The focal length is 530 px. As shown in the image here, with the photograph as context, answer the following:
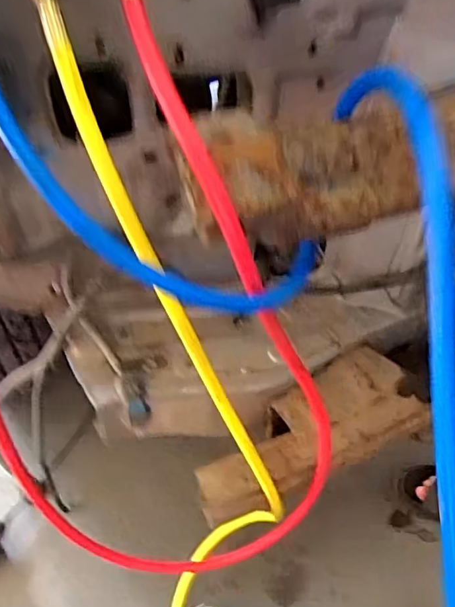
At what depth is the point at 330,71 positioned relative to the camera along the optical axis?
46.3 centimetres

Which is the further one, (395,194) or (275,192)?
(395,194)

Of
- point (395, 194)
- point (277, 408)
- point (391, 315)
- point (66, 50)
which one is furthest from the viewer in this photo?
point (391, 315)

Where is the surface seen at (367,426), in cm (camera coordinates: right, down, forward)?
(15.2, 13.5, 56.7)

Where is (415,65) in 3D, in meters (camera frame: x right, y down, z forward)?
(0.146, -0.183, 0.438)

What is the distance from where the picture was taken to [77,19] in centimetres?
41.6

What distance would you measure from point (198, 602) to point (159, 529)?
155mm

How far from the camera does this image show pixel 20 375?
60.2cm

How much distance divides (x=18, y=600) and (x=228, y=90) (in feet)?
2.763

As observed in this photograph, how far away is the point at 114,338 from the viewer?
0.594m

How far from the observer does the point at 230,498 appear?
0.517m

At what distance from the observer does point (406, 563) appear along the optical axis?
0.920 metres

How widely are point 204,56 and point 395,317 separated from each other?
34.8 centimetres

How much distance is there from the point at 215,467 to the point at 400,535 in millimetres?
608

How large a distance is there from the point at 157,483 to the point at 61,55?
0.844 meters

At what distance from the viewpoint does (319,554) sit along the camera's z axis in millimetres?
926

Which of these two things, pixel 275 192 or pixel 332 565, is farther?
pixel 332 565

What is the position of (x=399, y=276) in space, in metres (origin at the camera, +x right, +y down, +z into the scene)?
(0.187, -0.027, 0.584)

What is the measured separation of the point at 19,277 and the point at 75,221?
11.40 inches

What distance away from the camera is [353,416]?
1.862 feet

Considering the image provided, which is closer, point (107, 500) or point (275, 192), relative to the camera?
point (275, 192)

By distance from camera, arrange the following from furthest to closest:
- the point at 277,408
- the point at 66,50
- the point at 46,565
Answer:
the point at 46,565 → the point at 277,408 → the point at 66,50

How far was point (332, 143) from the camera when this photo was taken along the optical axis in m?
0.347
